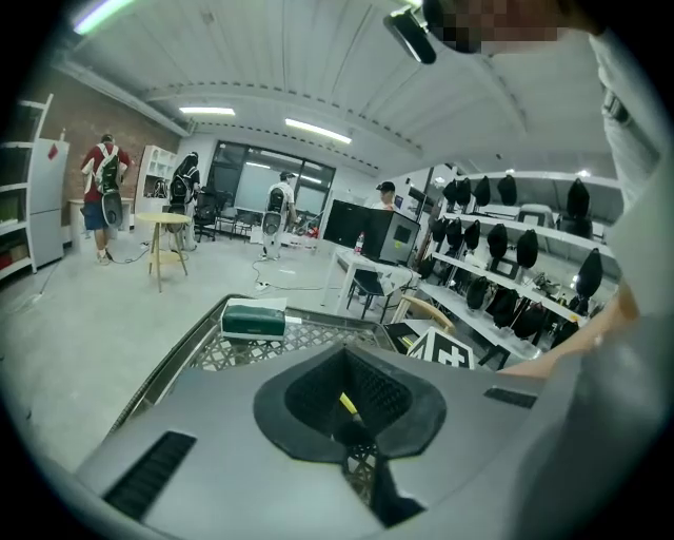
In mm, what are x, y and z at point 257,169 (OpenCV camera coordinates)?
(-2244, -2677, 3627)

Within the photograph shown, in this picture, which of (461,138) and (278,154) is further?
(278,154)

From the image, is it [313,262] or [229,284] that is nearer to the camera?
[229,284]

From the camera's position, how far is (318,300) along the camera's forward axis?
2010 mm

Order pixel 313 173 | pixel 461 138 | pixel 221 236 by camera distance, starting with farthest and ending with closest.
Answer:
pixel 313 173 > pixel 221 236 > pixel 461 138

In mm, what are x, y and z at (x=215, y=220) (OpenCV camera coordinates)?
(-3186, -1197, 3364)

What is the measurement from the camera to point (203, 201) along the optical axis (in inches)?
123.88

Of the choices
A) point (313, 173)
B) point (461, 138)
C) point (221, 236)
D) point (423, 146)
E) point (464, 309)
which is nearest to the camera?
point (464, 309)

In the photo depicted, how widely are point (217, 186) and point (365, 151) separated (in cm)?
403.6

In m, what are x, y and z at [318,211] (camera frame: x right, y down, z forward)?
(-0.616, -1.608, 4.361)

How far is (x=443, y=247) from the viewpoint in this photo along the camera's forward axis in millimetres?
1514

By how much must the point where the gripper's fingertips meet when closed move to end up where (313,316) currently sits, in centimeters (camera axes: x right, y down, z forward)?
(-10.6, 12.7, 45.3)

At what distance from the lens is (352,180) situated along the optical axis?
13.722 ft

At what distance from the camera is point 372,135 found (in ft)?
7.43

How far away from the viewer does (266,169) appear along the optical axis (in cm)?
369.1

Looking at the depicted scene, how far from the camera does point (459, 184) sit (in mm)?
1210

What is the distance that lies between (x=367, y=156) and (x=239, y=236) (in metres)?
3.87

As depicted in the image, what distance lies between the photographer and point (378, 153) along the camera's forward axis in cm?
317.5

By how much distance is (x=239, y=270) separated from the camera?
2.12 metres

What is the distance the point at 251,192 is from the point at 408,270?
4.37 meters

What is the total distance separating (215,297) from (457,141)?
3.88m

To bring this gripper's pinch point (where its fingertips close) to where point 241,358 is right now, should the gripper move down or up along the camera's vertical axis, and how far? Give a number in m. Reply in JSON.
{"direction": "down", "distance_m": 0.164}

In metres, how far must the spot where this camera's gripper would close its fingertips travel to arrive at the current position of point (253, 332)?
0.35

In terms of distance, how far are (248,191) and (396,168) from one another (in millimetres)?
3986

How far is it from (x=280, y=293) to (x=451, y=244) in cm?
194.3

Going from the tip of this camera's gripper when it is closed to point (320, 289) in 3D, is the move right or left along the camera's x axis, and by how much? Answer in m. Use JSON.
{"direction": "left", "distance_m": 0.294}

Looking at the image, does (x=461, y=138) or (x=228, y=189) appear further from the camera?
(x=228, y=189)
